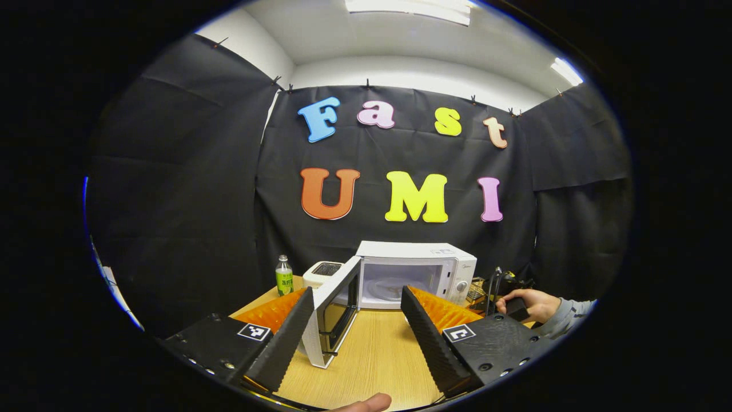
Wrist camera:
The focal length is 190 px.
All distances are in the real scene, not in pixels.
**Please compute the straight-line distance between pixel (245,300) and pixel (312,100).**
54.8 in

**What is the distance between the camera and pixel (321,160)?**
Close to 35.6 in.

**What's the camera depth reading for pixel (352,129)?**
Pixel (352,129) sits about 35.6 in away.

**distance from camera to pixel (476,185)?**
Around 34.4 in.

